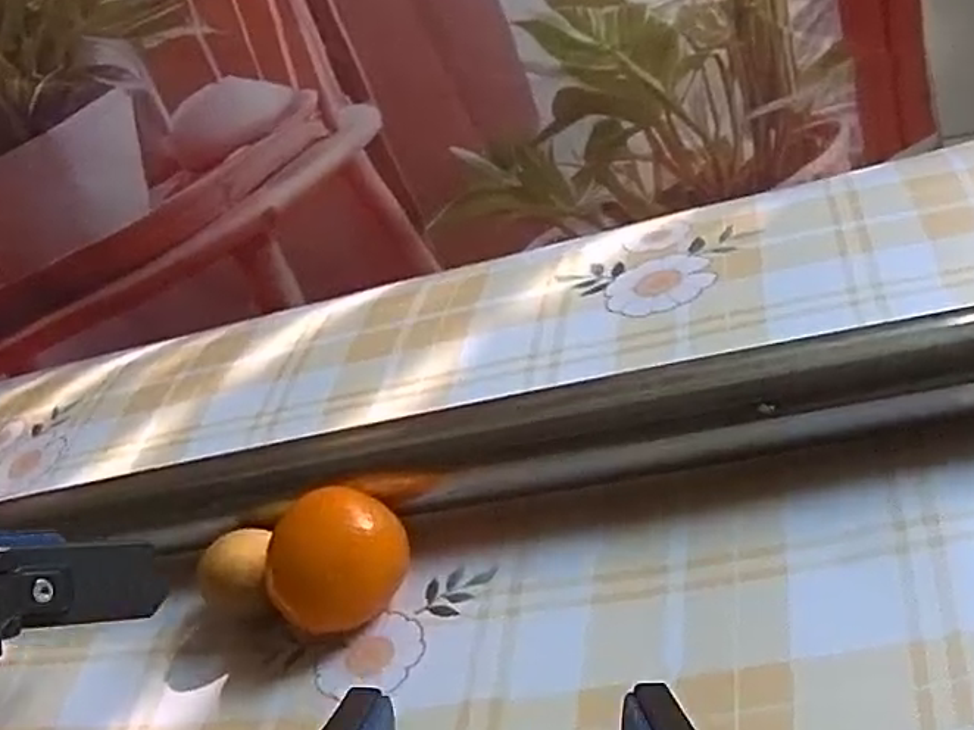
Q1. Please tell me the depth of the orange near <337, 549> as seen from the camera. Give it in meters. Format: JSON
A1. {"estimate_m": 0.268}

Q2. Please tell me the depth of the metal rod near <852, 383> as seen from the camera. Give it in meters. Format: JSON
A2. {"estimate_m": 0.252}

Q3. How far should the jaws open to grab the orange near <337, 549>? Give it in meters. Format: JSON
A3. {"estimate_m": 0.034}

